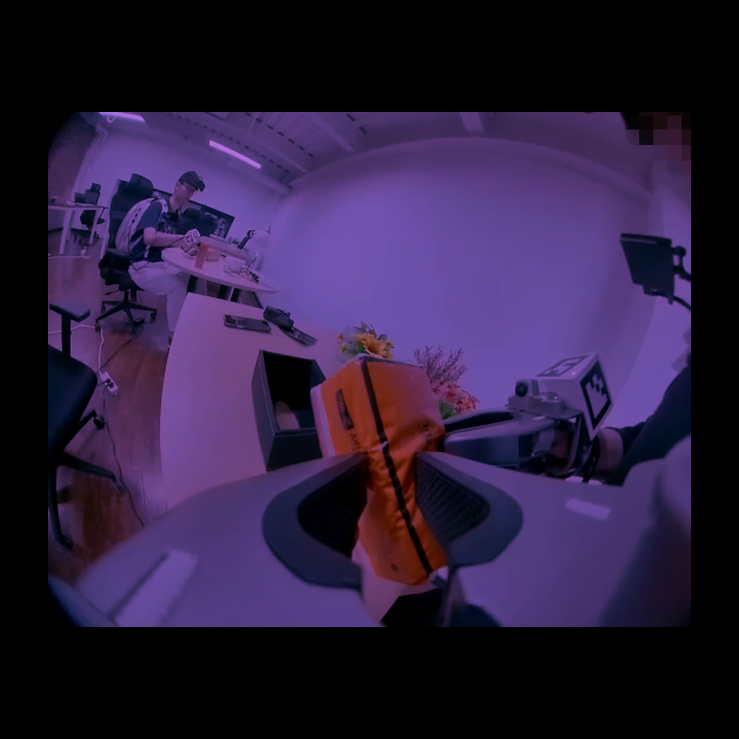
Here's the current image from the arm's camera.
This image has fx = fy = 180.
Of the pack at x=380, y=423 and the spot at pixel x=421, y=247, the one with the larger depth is the spot at pixel x=421, y=247.
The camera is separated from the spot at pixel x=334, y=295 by 1.64 metres.
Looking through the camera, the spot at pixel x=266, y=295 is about 2.77 metres away.
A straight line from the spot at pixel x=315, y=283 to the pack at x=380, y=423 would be 2.11 metres long.
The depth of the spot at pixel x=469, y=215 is 0.87 metres.
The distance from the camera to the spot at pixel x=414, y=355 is 0.62 metres.
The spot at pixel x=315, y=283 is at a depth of 1.86 metres.
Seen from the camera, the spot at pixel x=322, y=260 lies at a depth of 1.82 metres.
